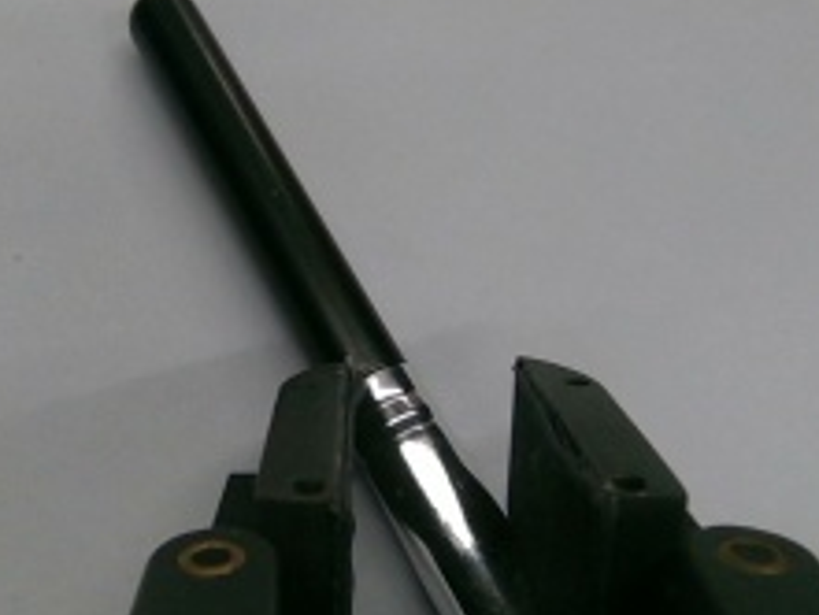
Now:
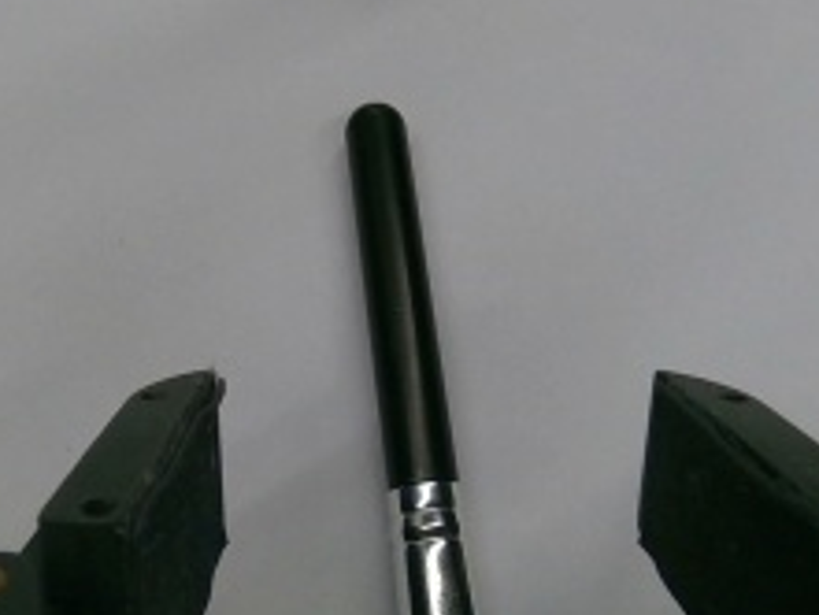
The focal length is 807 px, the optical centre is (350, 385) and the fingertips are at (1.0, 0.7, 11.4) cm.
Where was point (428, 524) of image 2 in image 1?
[400, 415]
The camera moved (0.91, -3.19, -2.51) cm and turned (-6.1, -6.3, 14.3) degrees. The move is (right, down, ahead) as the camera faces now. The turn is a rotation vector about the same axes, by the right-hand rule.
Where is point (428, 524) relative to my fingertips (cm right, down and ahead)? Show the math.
Match in image 1: (400, 415)
Lens distortion: small
Without the rotation = (400, 415) rotated by (6.1, 6.3, -14.3) degrees = (485, 305)
Disparity in y = 305 - 524 = -219 px
Pixels from centre = 305 - 385 = -80 px
Depth = (focal length * move down - pixels from centre * move ahead) / disparity = (807 * (-3.19) - (-80) * (-2.51)) / (-219) = (-2574.33 - 200.8) / (-219) = -2775.13 / (-219) = 12.7 cm
Right of the camera = (x - centre x) * depth / focal length = (428 - 350) * 12.7 / 807 = 1.2 cm
Down from the camera = (y - centre y) * depth / focal length = (524 - 385) * 12.7 / 807 = 2.2 cm
From the fingertips = (right, down, depth) - fingertips = (1.2, 2.2, 12.7) - (1.0, 0.7, 11.4) = (0.2, 1.5, 1.3) cm
Would closing now pinch that exact spot? maybe
